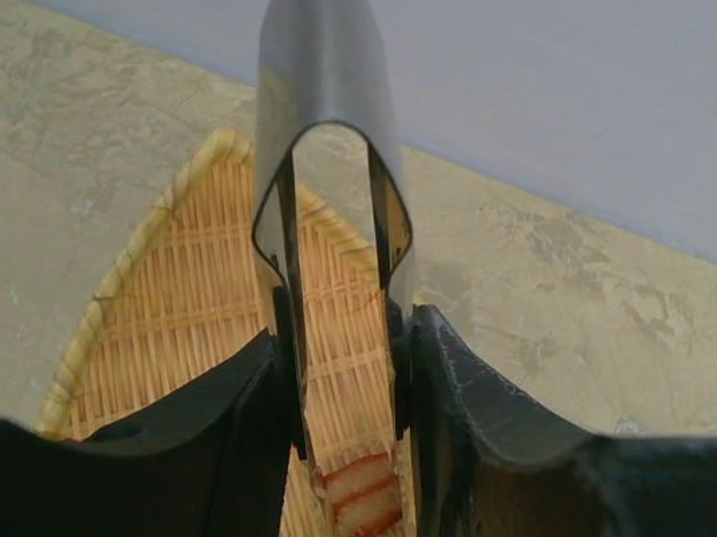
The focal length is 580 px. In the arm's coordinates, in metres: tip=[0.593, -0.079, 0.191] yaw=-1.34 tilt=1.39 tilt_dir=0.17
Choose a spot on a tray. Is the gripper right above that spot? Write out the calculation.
Tray: at (178, 284)
Going straight down, the gripper lands at: (274, 434)
Gap right in the image ≈ -0.056 m
Gap up in the image ≈ 0.063 m
Image right, in the arm's axes = (cos(yaw), sin(yaw)) = (cos(-1.34), sin(-1.34)) = (0.229, -0.973)
Image up, in the arm's axes = (-sin(yaw), cos(yaw)) = (0.973, 0.229)
Move = gap right * image right + gap up * image up = -0.056 * (0.229, -0.973) + 0.063 * (0.973, 0.229) = (0.048, 0.069) m
New position = tip + move = (0.593, -0.079) + (0.048, 0.069) = (0.641, -0.010) m
Length of the move = sqrt(0.048^2 + 0.069^2) = 0.084 m
Lined up (within 0.02 m)? 0.084 >= 0.02, so no
